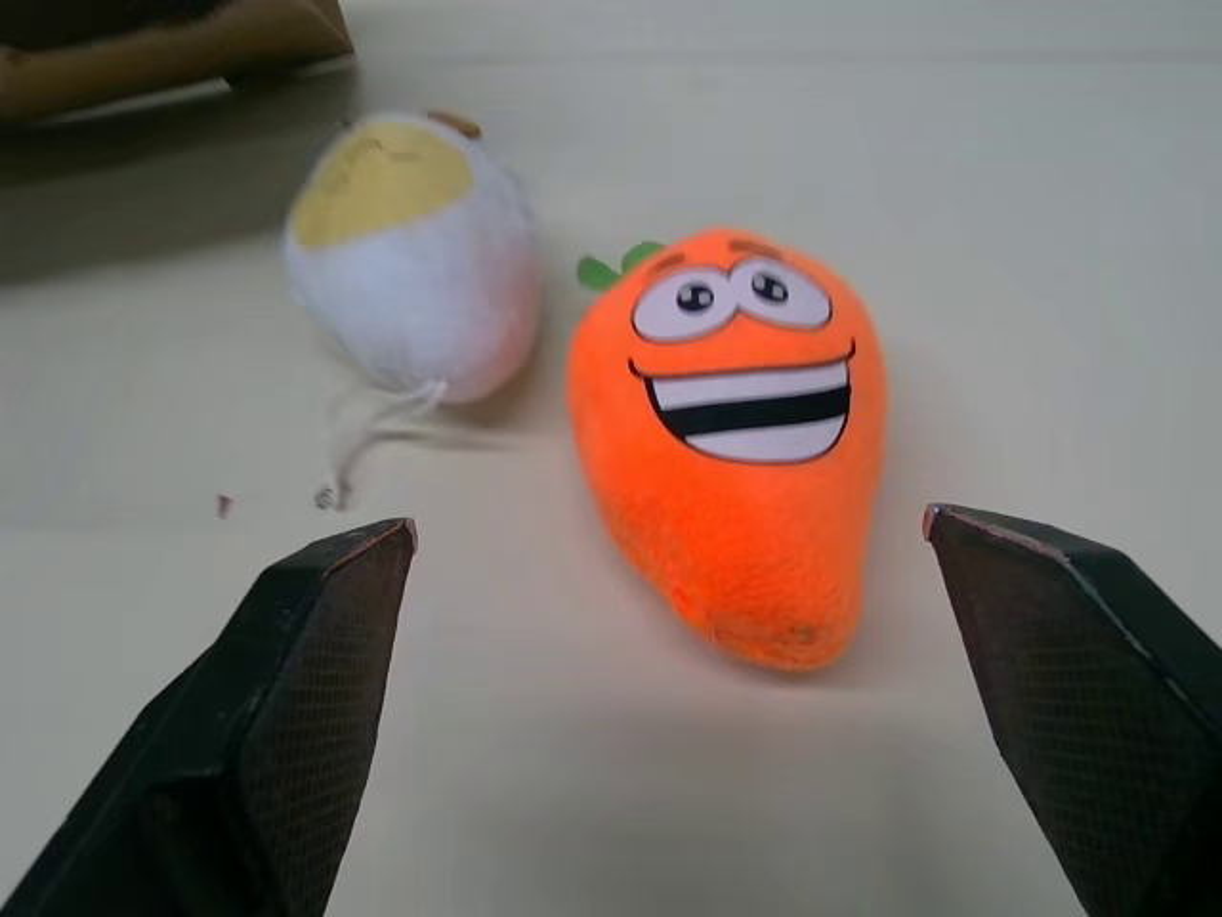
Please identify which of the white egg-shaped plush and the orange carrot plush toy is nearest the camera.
The orange carrot plush toy, by the look of it.

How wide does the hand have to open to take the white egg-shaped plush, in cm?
The white egg-shaped plush: about 7 centimetres.

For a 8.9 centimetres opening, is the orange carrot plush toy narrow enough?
Yes

